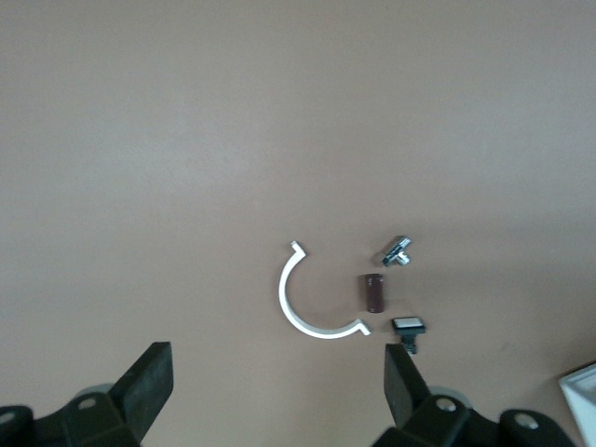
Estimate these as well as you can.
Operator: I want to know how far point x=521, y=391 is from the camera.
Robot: 25in
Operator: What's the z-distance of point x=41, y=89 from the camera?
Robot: 23in
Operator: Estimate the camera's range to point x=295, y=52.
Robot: 23in
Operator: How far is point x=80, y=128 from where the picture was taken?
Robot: 24in
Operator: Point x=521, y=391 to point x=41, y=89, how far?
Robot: 38in
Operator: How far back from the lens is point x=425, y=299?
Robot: 24in
